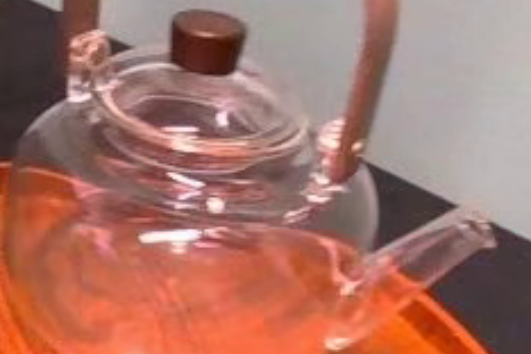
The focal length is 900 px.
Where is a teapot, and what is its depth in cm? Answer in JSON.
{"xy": [191, 225], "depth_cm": 29.5}
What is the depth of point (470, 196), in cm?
49.4
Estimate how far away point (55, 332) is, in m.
0.321
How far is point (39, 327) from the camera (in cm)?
32.8
